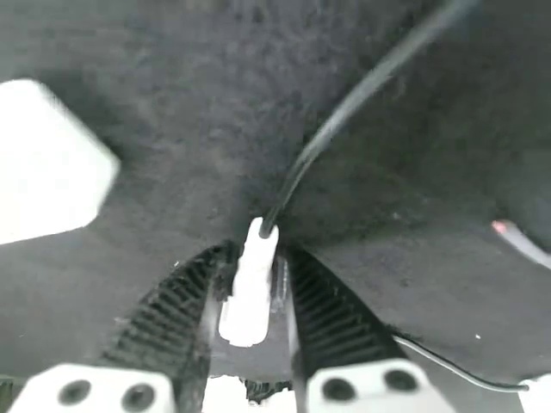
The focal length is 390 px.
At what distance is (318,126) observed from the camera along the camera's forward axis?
0.305ft

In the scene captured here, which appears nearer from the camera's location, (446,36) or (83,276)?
(446,36)

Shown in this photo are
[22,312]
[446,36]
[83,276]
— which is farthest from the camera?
[22,312]

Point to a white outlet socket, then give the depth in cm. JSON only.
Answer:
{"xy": [47, 164], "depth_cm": 8.6}

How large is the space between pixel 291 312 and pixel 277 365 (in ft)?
0.46

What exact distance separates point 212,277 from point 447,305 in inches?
4.09

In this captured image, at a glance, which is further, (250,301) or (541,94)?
(250,301)

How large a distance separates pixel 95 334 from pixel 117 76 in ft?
0.54

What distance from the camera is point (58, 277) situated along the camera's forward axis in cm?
15.9

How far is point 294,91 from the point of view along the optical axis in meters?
0.09

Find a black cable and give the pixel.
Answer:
(362, 90)

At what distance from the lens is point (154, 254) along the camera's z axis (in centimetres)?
14.1

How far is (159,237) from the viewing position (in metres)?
0.13

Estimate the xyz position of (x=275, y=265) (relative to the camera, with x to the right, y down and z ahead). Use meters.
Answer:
(0.001, 0.021, 0.124)

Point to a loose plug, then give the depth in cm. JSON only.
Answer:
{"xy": [248, 297], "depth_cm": 12.3}

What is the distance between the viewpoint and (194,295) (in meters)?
0.10

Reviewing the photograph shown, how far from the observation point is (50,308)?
183mm

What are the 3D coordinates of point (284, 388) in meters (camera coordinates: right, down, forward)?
(0.009, 0.125, 0.261)

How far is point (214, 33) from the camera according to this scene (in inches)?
3.01

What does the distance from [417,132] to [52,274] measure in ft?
0.47
